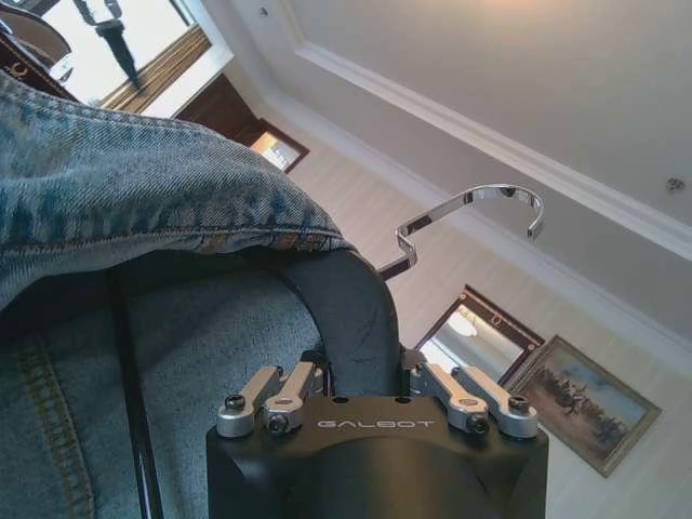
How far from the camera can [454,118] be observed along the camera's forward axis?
310.3 cm

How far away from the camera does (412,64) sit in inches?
118.48

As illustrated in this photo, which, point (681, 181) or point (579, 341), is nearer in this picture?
point (681, 181)

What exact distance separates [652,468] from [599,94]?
8.061 feet

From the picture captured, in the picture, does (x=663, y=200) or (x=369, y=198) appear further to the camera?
(x=369, y=198)

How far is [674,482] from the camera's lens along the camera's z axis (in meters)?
2.736

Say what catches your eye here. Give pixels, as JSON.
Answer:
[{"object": "hanger", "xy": [346, 314]}]

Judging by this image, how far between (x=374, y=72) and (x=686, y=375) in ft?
10.614

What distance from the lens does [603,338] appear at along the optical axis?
317.5 centimetres

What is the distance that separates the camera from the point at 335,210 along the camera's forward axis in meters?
4.285

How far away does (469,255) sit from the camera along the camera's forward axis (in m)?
3.742

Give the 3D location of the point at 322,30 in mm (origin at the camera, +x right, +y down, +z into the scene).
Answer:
(-152, -1961, 3554)

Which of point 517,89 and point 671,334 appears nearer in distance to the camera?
point 517,89

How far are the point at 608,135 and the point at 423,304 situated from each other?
192.5 cm

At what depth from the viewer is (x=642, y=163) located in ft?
7.268

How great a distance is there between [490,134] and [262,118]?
3127 mm

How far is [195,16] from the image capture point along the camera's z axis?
14.633ft

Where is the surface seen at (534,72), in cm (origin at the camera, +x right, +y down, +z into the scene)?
(104.6, -102.4, 226.3)
